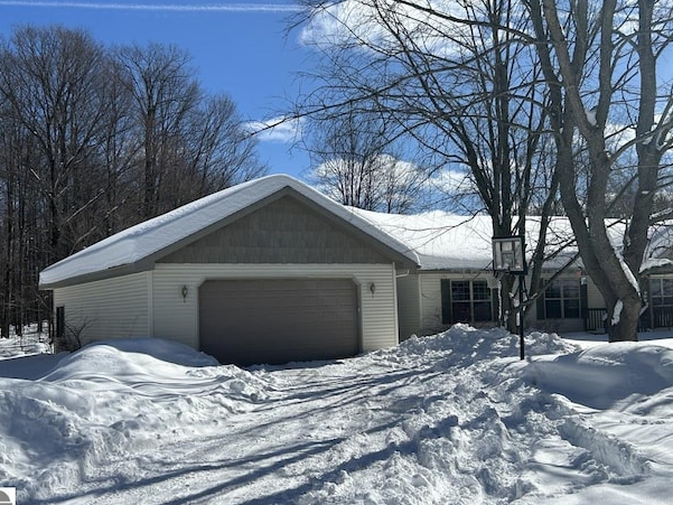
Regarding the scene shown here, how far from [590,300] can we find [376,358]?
503 inches

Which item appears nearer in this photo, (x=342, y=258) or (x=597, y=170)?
(x=597, y=170)

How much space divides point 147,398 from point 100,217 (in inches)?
1091

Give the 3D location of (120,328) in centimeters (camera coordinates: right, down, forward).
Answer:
(-582, 205, 1748)

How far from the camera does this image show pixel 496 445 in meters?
6.81

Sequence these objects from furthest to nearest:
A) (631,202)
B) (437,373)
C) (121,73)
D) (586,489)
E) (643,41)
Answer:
(121,73)
(631,202)
(437,373)
(643,41)
(586,489)

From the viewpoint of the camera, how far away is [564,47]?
8.89 meters

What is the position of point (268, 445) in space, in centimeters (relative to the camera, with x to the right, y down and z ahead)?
(-82, 231, 778)

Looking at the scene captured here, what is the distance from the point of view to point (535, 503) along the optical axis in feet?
16.0

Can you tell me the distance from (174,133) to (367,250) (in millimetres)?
29424

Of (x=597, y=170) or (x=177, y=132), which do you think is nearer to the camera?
(x=597, y=170)

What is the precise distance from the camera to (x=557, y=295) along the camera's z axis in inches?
1007

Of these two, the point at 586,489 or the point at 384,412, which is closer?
the point at 586,489

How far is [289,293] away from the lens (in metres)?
17.3

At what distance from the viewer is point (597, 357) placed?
339 inches

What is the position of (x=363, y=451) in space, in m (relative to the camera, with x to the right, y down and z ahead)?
(0.29, 2.17, 7.08)

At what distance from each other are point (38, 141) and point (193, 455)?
33.9m

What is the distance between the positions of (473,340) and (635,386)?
8.64m

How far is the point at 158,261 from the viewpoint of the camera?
15.5 meters

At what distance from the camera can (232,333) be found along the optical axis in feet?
53.9

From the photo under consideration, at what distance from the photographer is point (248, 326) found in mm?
16630

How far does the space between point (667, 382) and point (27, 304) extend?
35712 mm

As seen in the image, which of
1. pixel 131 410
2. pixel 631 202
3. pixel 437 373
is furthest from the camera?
pixel 631 202
